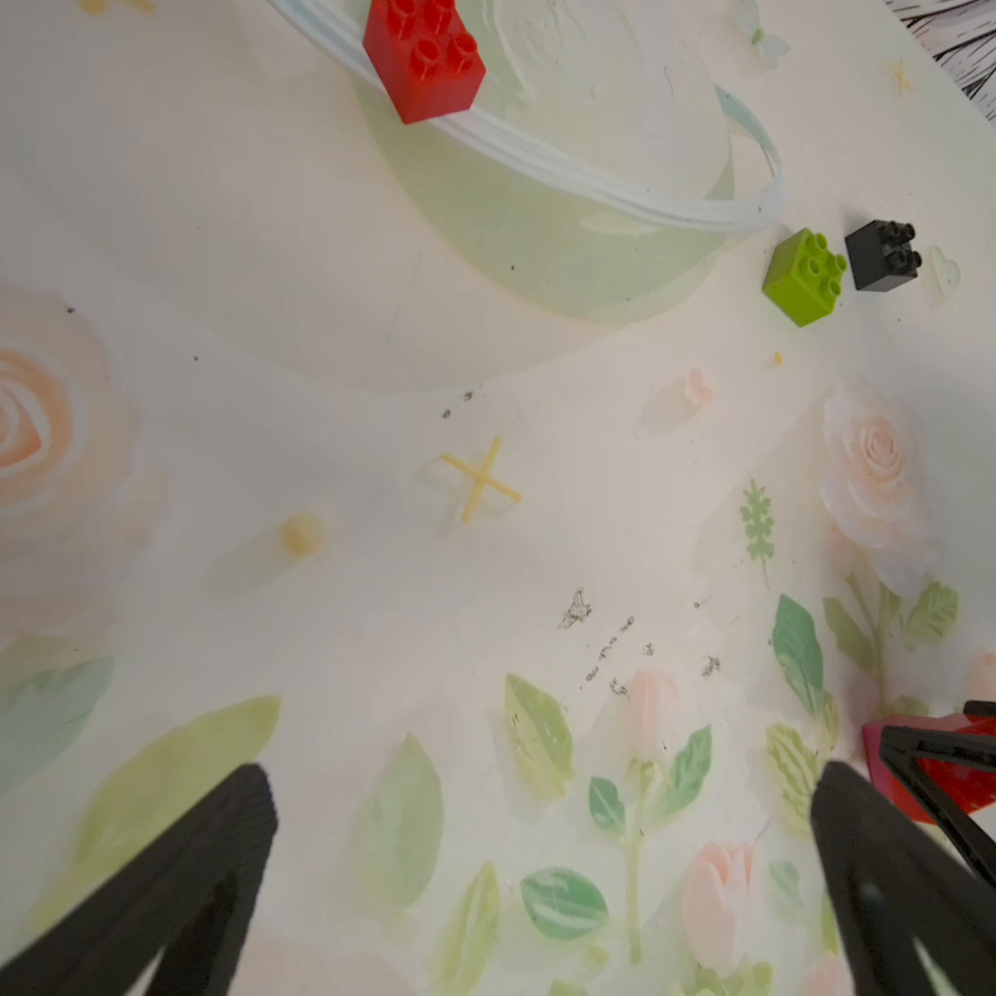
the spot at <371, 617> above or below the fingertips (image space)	above
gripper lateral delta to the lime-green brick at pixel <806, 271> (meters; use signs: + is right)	+0.130
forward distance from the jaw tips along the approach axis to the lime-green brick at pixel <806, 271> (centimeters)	23.3
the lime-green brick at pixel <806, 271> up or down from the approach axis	up
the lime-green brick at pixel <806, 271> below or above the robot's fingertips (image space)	above
